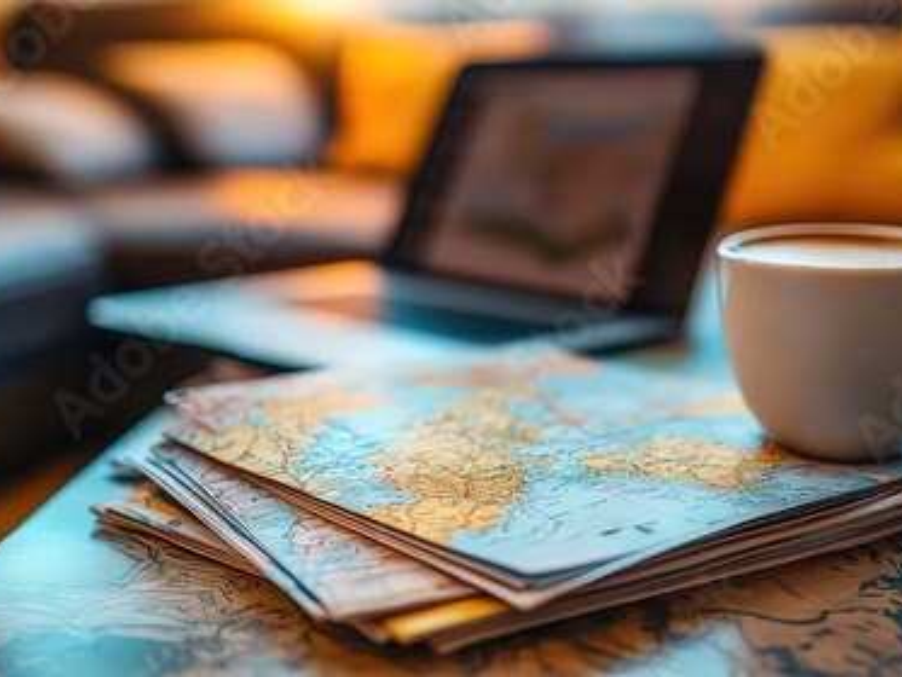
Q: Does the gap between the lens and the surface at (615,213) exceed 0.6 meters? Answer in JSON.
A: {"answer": true}
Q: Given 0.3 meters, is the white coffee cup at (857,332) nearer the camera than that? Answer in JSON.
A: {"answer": false}
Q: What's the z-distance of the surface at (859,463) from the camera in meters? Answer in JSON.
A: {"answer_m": 0.698}
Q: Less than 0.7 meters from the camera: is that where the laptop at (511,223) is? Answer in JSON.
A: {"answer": false}
